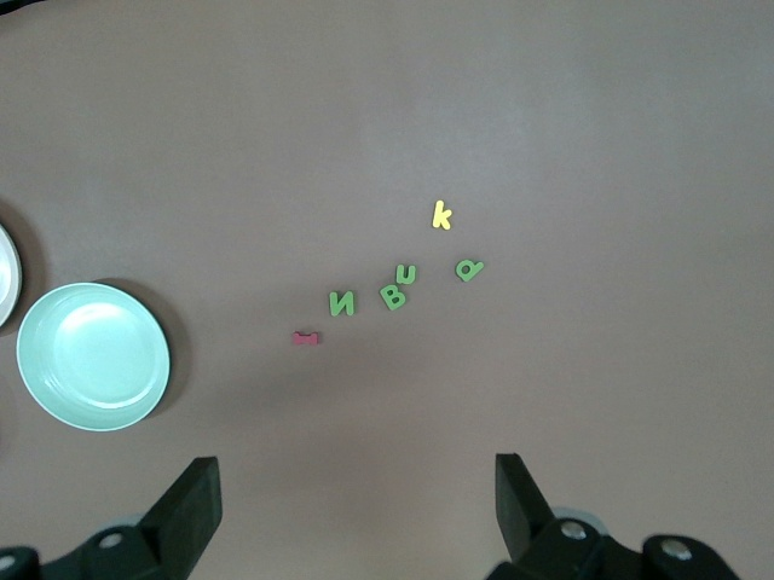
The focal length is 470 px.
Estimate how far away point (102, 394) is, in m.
0.627
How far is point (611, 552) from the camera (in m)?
0.101
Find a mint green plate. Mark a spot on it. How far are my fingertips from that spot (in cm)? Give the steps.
Where the fingertips would meet: at (358, 462), depth ≈ 16.4 cm
Mint green plate: at (92, 351), depth ≈ 61.8 cm
Forward = object depth - fingertip depth = 61.8 - 16.4 = 45.4 cm
Right of the fingertips ≈ -38.5 cm
Down from the fingertips ≈ 1.9 cm
Total distance = sqrt(forward^2 + right^2 + down^2) = sqrt(45.4^2 + (-38.5)^2 + 1.9^2) = 59.6 cm
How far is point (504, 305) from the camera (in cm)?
60.3
